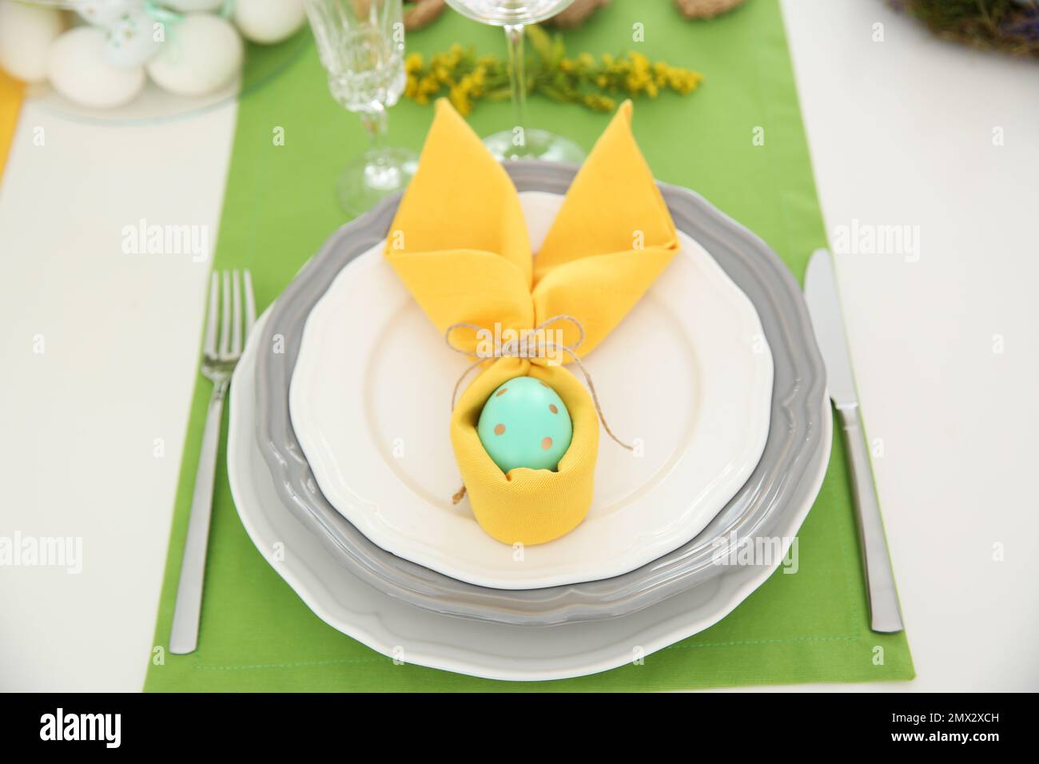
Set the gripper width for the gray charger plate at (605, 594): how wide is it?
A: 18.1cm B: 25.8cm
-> B
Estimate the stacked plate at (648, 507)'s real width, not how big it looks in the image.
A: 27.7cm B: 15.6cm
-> A
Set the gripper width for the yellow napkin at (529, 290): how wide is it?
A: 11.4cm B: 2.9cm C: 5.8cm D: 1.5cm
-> A
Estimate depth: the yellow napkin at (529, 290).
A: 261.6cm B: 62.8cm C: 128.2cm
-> B
